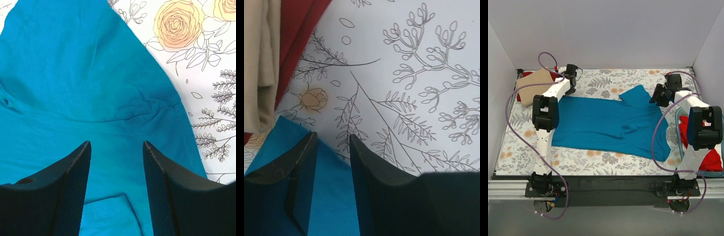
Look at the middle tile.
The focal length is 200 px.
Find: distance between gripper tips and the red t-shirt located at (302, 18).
8.2 centimeters
